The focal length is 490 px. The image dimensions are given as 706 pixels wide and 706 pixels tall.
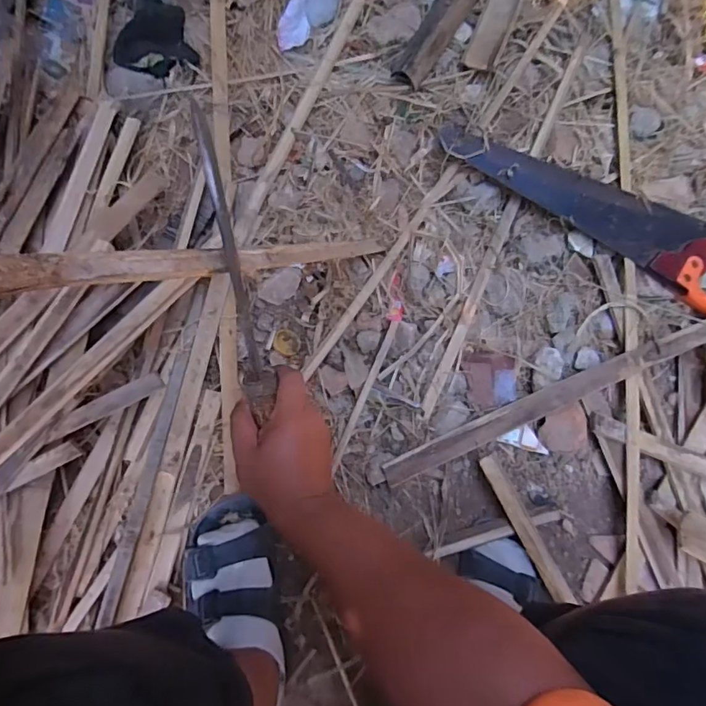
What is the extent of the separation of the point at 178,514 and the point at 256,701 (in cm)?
23.5

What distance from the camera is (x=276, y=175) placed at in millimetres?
715

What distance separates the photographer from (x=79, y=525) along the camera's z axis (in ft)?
2.045

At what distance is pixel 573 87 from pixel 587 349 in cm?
41.6

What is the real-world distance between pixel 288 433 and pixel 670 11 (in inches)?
36.62

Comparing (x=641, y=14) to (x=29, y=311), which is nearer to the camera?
(x=29, y=311)

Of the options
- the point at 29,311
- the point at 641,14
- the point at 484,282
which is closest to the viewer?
the point at 29,311

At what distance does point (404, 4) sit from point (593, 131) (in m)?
0.359

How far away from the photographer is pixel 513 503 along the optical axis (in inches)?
25.23

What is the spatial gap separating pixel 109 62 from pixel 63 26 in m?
0.104

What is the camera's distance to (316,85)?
745 mm

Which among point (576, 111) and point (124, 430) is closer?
point (124, 430)

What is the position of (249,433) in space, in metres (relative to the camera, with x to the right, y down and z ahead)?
(-0.088, 0.070, 0.424)

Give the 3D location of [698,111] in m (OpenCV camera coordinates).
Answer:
(0.541, -0.377, 0.766)

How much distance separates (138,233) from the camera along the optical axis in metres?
0.697

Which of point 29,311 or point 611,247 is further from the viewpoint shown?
point 611,247

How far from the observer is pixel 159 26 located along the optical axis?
749mm

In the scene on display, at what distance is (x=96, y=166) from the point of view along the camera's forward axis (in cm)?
65.3

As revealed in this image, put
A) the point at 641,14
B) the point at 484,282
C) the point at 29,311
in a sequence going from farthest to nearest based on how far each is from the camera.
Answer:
the point at 641,14, the point at 484,282, the point at 29,311

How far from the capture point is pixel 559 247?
28.15 inches

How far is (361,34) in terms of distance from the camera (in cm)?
76.6

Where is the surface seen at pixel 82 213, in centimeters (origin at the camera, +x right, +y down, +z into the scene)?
(-34.6, -17.7, 64.4)
